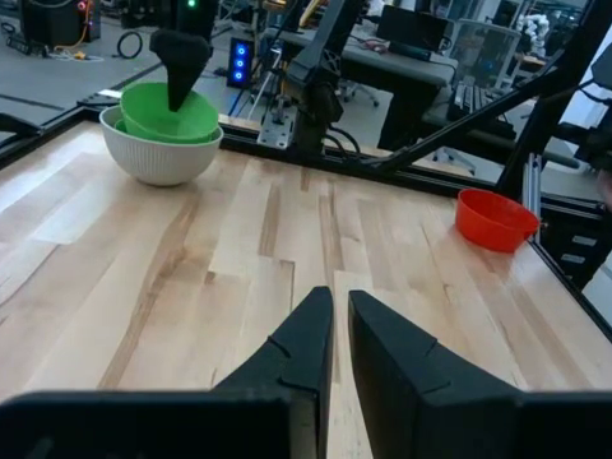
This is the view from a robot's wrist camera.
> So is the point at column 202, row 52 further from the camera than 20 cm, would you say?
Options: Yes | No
Yes
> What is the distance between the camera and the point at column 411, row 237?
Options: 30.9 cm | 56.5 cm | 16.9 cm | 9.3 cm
56.5 cm
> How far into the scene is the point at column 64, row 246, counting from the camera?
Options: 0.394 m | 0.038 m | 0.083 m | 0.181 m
0.394 m
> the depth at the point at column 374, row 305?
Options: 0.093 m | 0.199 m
0.093 m
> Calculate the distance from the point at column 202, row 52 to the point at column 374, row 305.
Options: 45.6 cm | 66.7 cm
45.6 cm
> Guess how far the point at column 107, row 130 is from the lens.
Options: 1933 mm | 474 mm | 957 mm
474 mm
